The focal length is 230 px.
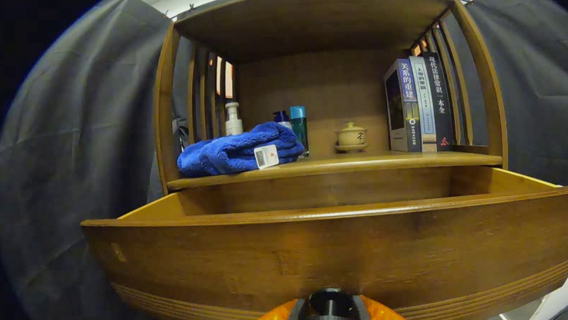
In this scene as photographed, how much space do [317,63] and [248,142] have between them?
0.483 meters

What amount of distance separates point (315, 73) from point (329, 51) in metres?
0.101

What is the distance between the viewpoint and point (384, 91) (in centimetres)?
63.9

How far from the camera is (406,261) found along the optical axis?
0.385 feet

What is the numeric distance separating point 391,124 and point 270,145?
37.1 centimetres

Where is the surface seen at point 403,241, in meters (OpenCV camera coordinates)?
(0.070, 0.054, 0.117)

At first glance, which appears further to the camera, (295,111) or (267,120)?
(267,120)

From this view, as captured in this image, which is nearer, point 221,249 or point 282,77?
point 221,249

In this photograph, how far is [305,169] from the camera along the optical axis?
0.326m

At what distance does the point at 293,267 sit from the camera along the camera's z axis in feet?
0.436

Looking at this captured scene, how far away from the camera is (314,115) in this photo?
69.1 centimetres

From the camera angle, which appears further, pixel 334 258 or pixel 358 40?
pixel 358 40

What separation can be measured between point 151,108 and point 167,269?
1.183 meters

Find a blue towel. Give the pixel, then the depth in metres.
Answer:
(237, 150), 0.341 metres

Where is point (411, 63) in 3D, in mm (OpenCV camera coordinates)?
(266, -273, 434)

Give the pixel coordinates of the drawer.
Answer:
[337,254]

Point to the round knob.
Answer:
(328, 316)

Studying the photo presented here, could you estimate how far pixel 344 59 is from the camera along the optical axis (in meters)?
0.659

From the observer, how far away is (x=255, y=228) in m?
0.136

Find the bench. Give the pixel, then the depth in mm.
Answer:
(366, 162), 302 mm

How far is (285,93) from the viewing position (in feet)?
2.312
